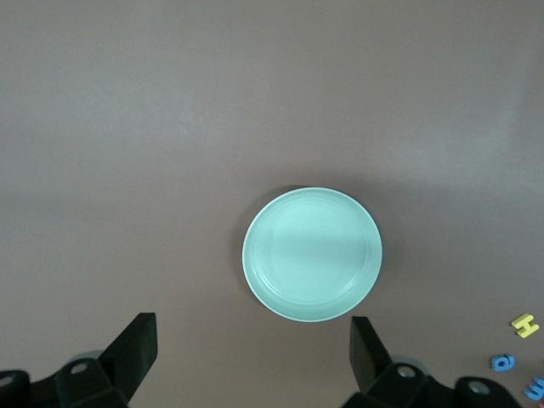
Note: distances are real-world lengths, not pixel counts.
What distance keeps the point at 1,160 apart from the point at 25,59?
0.140m

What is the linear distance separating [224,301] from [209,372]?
0.410 ft

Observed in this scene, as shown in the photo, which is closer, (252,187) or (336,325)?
(252,187)

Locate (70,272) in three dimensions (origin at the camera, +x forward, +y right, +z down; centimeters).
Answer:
(48.4, -30.2, 9.6)

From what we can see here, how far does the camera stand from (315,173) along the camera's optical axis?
476mm

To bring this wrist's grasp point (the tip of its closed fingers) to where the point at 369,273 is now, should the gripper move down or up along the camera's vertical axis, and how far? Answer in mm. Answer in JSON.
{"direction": "down", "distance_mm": 34}

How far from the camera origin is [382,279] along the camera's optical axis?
0.508 m

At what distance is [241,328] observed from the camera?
20.13 inches

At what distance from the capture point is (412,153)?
1.566 feet

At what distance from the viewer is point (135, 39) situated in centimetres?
43.5

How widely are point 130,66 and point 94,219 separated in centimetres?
22.0

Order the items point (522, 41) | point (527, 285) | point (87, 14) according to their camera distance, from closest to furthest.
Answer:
1. point (87, 14)
2. point (522, 41)
3. point (527, 285)

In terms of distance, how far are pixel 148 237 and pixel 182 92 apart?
212 millimetres

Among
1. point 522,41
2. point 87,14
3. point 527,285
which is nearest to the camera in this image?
point 87,14

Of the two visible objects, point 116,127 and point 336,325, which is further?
point 336,325

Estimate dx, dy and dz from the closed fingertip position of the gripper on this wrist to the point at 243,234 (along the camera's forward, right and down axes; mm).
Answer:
(322, -35, -23)

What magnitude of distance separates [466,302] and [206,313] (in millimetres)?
412

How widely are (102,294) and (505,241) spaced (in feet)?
2.043

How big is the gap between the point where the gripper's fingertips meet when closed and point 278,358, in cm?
40.1

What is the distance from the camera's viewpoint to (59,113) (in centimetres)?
44.6

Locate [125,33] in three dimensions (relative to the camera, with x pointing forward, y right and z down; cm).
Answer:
(43.4, -19.8, -23.1)

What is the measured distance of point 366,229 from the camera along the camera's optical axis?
18.77 inches

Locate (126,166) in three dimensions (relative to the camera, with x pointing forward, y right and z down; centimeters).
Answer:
(46.2, -20.9, -5.8)

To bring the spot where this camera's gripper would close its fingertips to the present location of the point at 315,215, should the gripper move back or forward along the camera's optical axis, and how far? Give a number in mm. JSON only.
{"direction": "forward", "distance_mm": 317}

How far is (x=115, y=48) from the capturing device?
0.436m

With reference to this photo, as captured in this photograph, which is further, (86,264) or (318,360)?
(318,360)

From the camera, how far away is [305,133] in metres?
0.466
